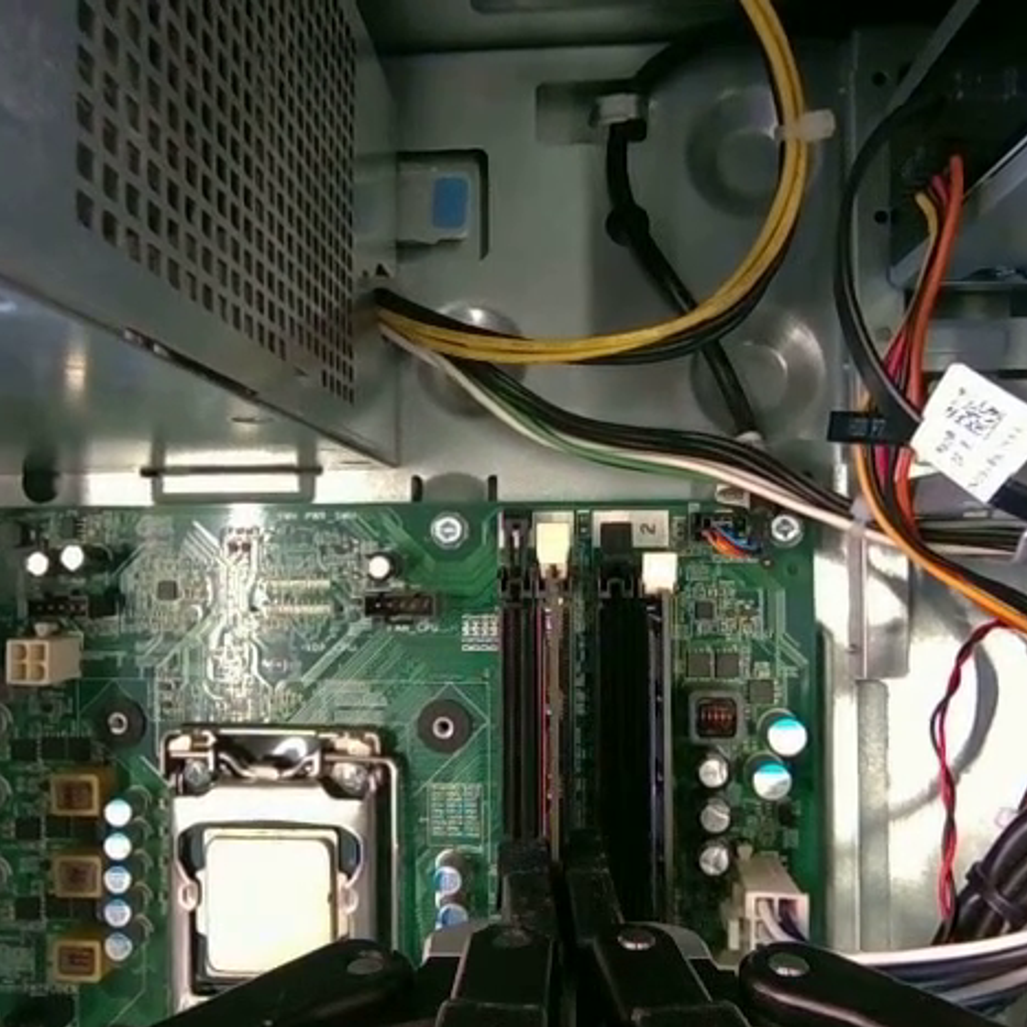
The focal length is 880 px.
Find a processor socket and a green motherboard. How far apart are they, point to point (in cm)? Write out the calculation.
Processor socket: at (282, 812), depth ≈ 18.9 cm
Green motherboard: at (34, 682), depth ≈ 18.8 cm
Offset across the image ≈ 6.1 cm
Depth offset = 18.9 - 18.8 = 0.1 cm
Distance = √(offset across the image² + depth offset²) = √(6.1² + 0.1²) = 6.1 cm
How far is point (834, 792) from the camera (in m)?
0.193
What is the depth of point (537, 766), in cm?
17.6
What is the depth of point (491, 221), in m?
0.204
